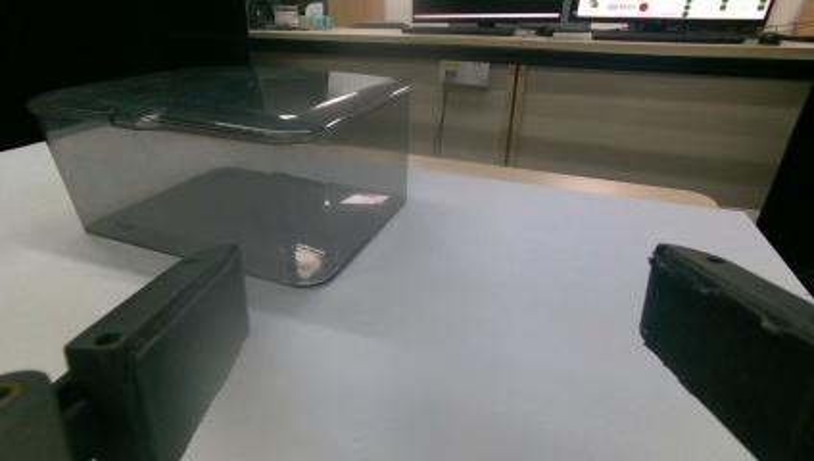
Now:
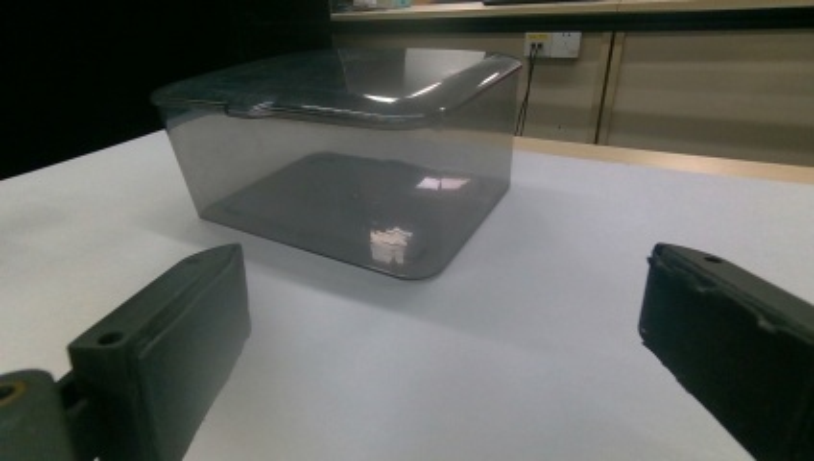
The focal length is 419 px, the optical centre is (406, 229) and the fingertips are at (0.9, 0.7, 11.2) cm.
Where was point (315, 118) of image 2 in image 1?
[204, 131]
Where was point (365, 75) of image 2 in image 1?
[260, 92]
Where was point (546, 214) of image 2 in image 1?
[436, 225]
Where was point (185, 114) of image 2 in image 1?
[71, 124]
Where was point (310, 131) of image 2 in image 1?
[201, 145]
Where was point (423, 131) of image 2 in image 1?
[307, 146]
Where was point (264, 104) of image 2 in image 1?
[152, 115]
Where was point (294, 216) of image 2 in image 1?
[188, 228]
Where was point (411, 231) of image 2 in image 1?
[303, 240]
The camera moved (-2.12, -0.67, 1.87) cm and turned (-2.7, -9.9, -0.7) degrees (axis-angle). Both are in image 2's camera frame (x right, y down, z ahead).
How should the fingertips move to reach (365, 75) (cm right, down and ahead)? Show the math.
Same point in image 1: (260, 92)
Lens distortion: small
Corrected for the turn = (260, 92) rotated by (2.7, 9.9, 0.7) degrees = (337, 75)
Parallax in x = 337 - 365 = -28 px
Pixels from centre = 337 - 406 = -69 px
Depth = (focal length * move right - pixels from centre * move ahead) / parallax = (419 * (-2.12) - (-69) * 1.87) / (-28) = (-888.28 - (-129.03)) / (-28) = -759.25 / (-28) = 27.1 cm
Right of the camera = (x - centre x) * depth / focal length = (365 - 406) * 27.1 / 419 = -2.7 cm
Down from the camera = (y - centre y) * depth / focal length = (75 - 229) * 27.1 / 419 = -10.0 cm
Offset = (right, down, depth) - fingertips = (-2.7, -10.0, 27.1) - (0.9, 0.7, 11.2) = (-3.6, -10.7, 15.9) cm
Between the fingers? no
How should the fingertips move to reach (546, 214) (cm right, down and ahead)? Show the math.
Same point in image 1: (436, 225)
Lens distortion: small
Corrected for the turn = (436, 225) rotated by (2.7, 9.9, 0.7) degrees = (511, 206)
Parallax in x = 511 - 546 = -35 px
Pixels from centre = 511 - 406 = 105 px
Depth = (focal length * move right - pixels from centre * move ahead) / parallax = (419 * (-2.12) - 105 * 1.87) / (-35) = (-888.28 - 196.35) / (-35) = -1084.63 / (-35) = 31.0 cm
Right of the camera = (x - centre x) * depth / focal length = (546 - 406) * 31.0 / 419 = 10.4 cm
Down from the camera = (y - centre y) * depth / focal length = (214 - 229) * 31.0 / 419 = -1.1 cm
Offset = (right, down, depth) - fingertips = (10.4, -1.1, 31.0) - (0.9, 0.7, 11.2) = (9.5, -1.8, 19.8) cm
Between the fingers? no
